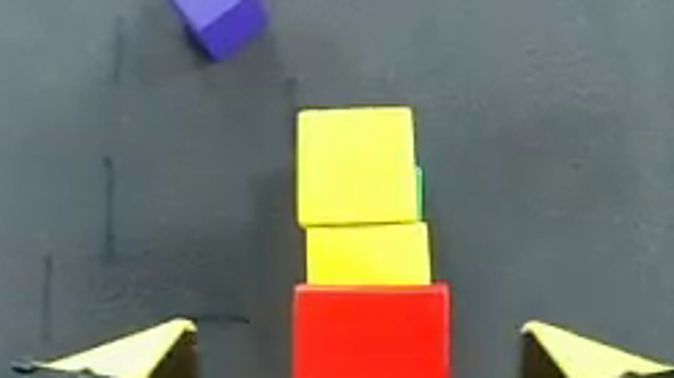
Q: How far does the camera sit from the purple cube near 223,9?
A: About 0.232 m.
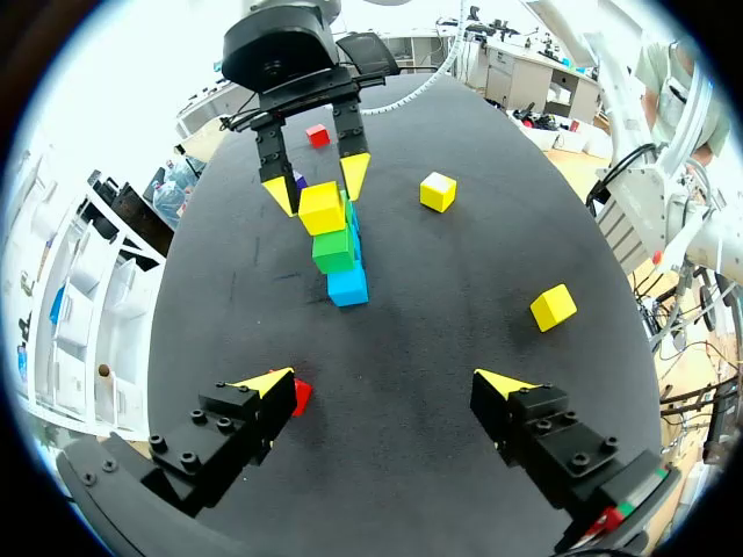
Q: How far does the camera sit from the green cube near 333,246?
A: About 0.190 m.
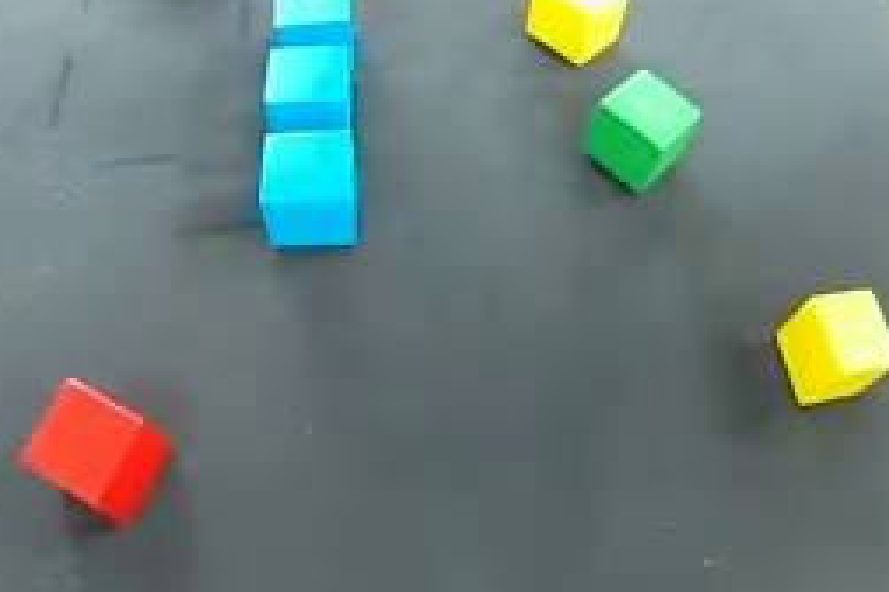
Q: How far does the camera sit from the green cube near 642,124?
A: About 0.245 m.
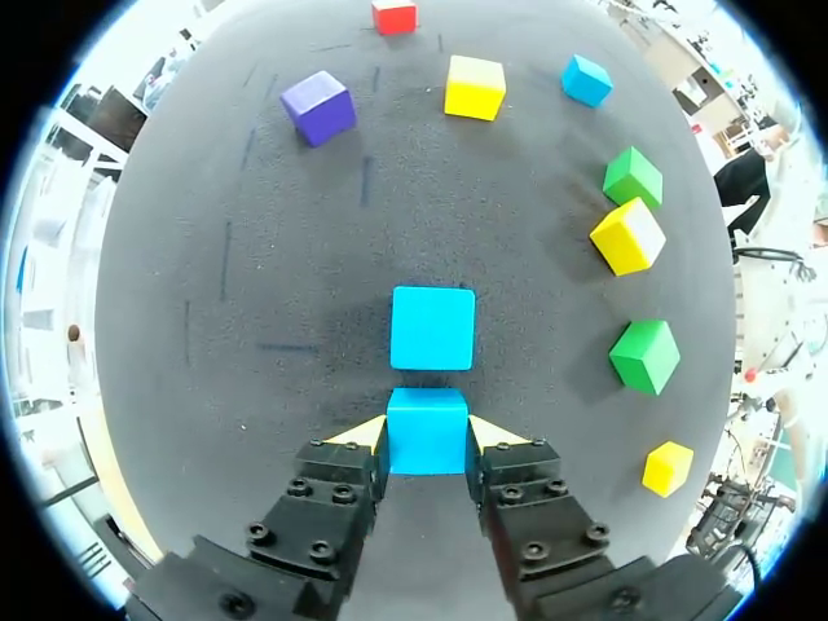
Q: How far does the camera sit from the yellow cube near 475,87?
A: About 0.105 m.
